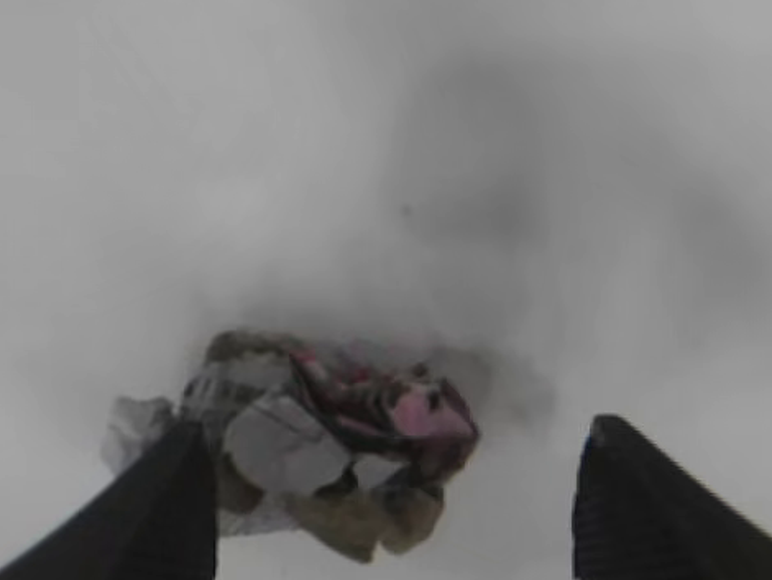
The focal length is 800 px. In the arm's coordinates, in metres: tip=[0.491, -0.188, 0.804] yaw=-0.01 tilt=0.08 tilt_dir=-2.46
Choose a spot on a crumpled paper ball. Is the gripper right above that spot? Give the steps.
Crumpled paper ball: at (304, 462)
Where the gripper would land: (389, 442)
Offset right in the picture ≈ -0.012 m
Offset up in the picture ≈ 0.000 m
Picture right, in the arm's axes = (cos(yaw), sin(yaw)) = (cos(-0.01), sin(-0.01)) = (1.000, -0.010)
Picture up, in the arm's axes = (-sin(yaw), cos(yaw)) = (0.010, 1.000)
Move = offset right × picture right + offset up × picture up = -0.012 × (1.000, -0.010) + 0.000 × (0.010, 1.000) = (-0.012, 0.000) m
New position = tip + move = (0.491, -0.188) + (-0.012, 0.000) = (0.479, -0.188) m
Distance to move = √((-0.012)² + 0.000²) = 0.012 m
Lined up (within 0.02 m)? 0.012 < 0.02, so yes
